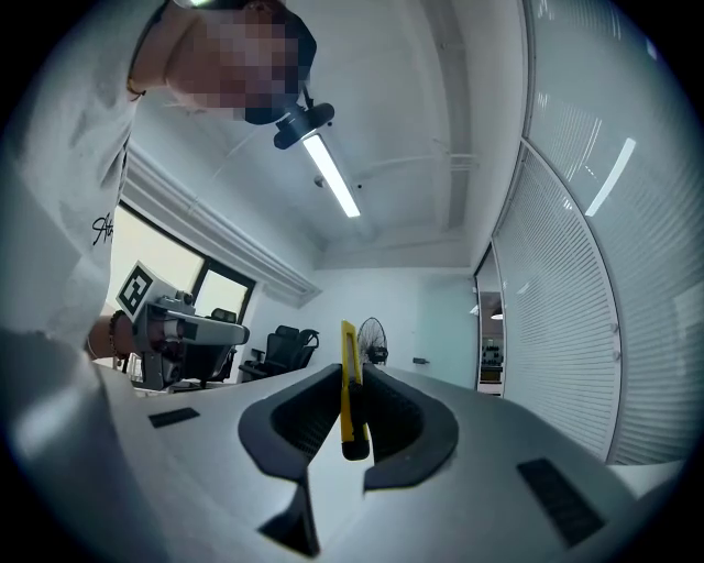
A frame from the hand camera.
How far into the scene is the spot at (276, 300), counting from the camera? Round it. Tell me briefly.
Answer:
Roughly 297 centimeters from the viewpoint.
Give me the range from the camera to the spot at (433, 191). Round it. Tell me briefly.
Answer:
Roughly 236 centimeters from the viewpoint.
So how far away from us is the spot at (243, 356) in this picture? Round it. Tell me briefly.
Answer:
I'd say 226 centimeters.
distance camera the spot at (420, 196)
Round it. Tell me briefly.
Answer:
Somewhere near 251 centimeters.
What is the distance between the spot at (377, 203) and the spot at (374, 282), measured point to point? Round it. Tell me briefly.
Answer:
approx 142 centimeters
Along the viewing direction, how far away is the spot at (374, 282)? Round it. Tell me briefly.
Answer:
Depth: 297 centimeters.
